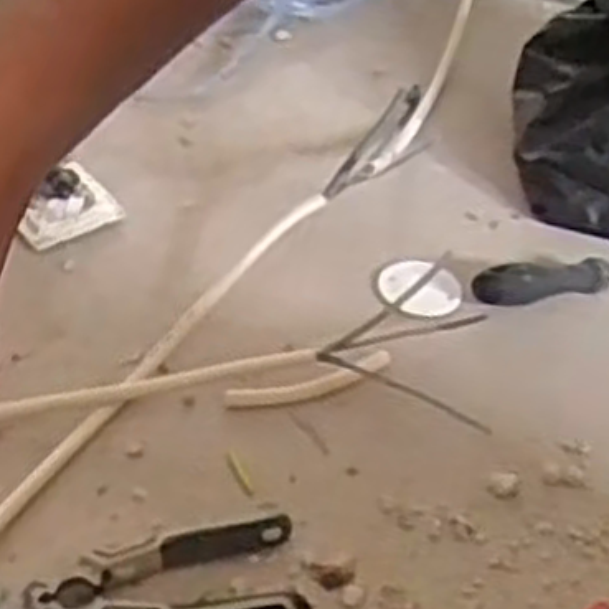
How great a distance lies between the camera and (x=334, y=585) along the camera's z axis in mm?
716

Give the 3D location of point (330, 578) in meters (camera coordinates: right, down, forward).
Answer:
(0.014, 0.155, 0.717)

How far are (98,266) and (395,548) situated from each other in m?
0.309

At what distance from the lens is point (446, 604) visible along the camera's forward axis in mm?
712

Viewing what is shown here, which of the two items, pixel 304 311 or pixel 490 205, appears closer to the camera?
pixel 304 311

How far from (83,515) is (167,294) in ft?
0.623

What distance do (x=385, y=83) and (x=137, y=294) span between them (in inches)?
14.91

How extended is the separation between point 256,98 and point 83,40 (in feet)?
2.551

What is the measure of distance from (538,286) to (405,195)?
143mm

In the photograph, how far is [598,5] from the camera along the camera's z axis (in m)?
1.021

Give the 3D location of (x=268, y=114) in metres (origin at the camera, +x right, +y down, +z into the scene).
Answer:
(-0.031, -0.164, 1.048)

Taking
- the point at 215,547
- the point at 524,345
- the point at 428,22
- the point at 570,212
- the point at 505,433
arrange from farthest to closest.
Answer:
the point at 428,22 > the point at 570,212 > the point at 524,345 > the point at 505,433 > the point at 215,547

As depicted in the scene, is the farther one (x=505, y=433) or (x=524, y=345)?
(x=524, y=345)

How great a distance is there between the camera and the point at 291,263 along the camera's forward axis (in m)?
0.905

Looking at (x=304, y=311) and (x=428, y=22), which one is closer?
(x=304, y=311)

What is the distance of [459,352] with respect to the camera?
0.857 meters

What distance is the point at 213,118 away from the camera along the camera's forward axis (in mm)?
1019

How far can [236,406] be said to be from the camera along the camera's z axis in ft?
2.628

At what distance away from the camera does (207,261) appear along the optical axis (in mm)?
892

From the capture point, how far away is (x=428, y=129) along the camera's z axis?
3.369 ft

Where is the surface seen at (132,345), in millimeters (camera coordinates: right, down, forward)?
(-117, 28, 836)

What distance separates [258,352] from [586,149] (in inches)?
12.30

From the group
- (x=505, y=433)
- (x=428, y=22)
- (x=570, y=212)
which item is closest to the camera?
(x=505, y=433)
